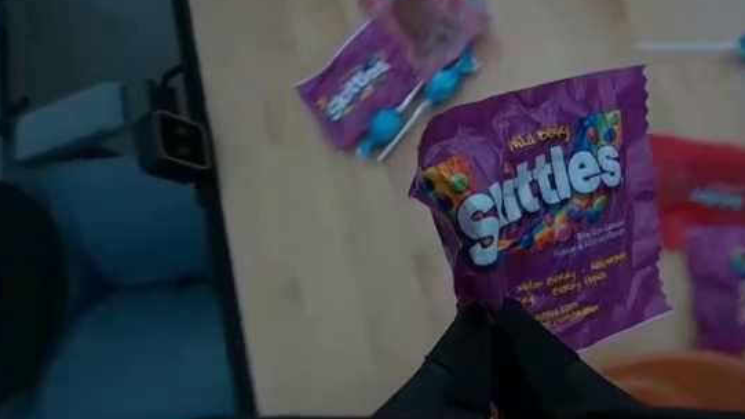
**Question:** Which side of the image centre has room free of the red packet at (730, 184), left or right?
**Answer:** Left.

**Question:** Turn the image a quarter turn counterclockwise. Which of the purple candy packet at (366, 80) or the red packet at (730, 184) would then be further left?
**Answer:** The purple candy packet.

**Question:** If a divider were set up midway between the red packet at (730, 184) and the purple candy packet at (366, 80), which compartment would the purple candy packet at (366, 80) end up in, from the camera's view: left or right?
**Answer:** Left.

